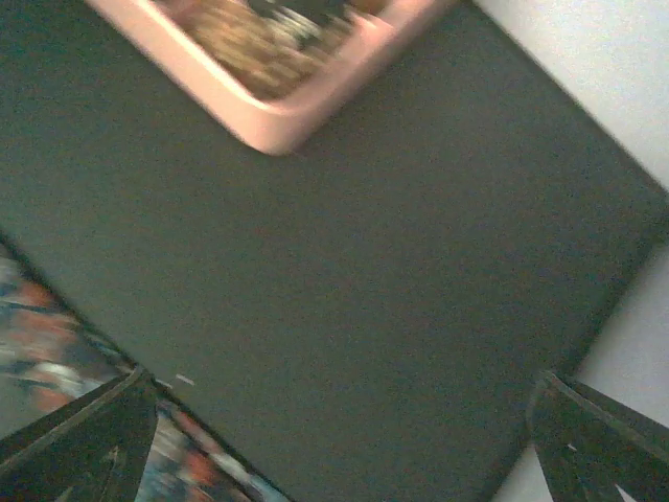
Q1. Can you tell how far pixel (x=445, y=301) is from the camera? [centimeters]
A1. roughly 34.0 cm

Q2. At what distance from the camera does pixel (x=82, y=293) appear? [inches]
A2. roughly 11.3 in

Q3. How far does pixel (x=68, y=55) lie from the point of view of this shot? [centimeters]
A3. roughly 32.7 cm

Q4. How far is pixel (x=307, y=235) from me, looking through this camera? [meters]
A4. roughly 0.331 m

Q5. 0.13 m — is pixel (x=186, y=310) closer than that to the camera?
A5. no

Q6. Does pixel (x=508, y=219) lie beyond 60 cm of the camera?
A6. no

